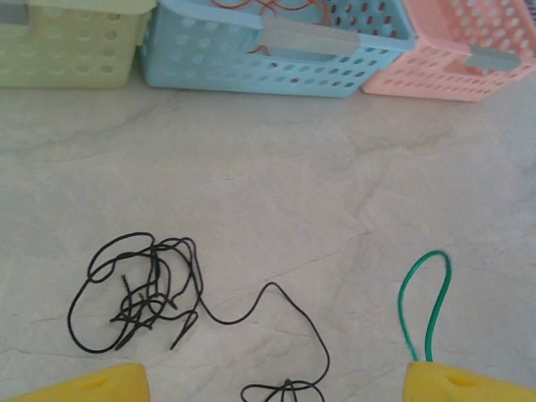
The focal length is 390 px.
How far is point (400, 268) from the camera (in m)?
0.332
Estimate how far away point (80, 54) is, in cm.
22.8
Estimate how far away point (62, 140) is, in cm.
24.5
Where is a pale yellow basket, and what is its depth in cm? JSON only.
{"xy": [34, 43], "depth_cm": 21.0}
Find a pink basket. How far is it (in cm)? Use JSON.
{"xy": [451, 64], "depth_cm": 37.1}
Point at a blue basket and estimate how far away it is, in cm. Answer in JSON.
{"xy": [198, 44], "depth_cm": 24.7}
